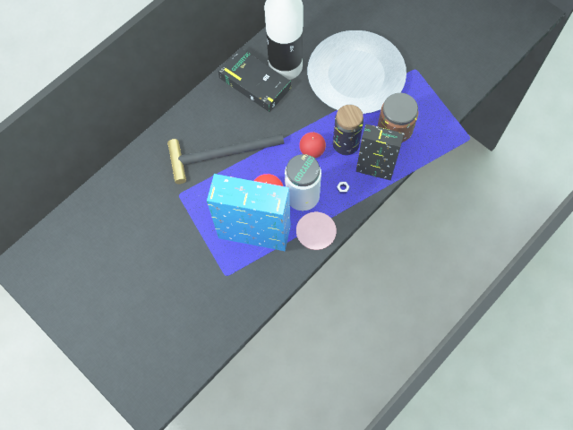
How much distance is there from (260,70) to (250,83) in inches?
1.88

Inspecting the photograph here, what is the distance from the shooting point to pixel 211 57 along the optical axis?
200.1 centimetres

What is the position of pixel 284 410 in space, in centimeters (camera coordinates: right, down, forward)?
(-0.7, 63.4, 220.5)

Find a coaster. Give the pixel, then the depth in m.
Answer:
[316, 230], 1.591 m

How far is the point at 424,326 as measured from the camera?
2.301m

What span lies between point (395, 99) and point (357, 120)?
12.8cm

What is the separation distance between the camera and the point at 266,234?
4.908 feet

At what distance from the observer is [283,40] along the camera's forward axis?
63.02 inches

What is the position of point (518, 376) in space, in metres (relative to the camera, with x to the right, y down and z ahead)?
(0.763, 0.531, 2.233)

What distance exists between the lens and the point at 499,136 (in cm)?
244.3

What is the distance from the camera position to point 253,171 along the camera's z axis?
165.6 cm

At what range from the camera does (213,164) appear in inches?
65.60

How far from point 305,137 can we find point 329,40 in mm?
316

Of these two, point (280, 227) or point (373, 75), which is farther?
point (373, 75)

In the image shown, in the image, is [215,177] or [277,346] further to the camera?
[277,346]

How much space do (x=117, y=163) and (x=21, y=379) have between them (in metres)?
1.005

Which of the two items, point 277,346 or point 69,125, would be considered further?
point 277,346

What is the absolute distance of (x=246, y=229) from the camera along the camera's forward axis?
149.6cm
